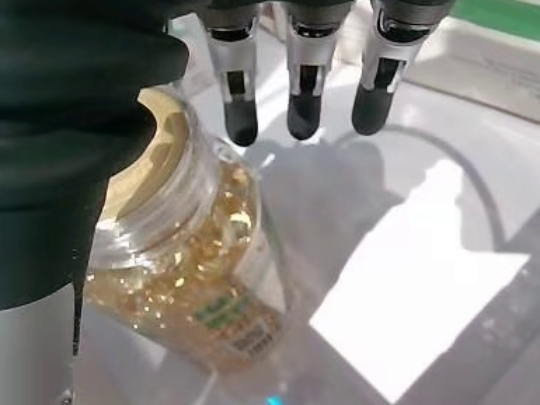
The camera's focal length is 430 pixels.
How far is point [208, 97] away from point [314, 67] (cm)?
Around 12.2 cm.
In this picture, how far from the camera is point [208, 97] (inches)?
Around 9.9 in.
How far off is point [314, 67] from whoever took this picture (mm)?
Around 142 mm.
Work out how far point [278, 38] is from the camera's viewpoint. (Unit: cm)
Around 25.1 cm.
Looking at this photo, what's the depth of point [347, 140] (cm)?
Around 21.3 cm.
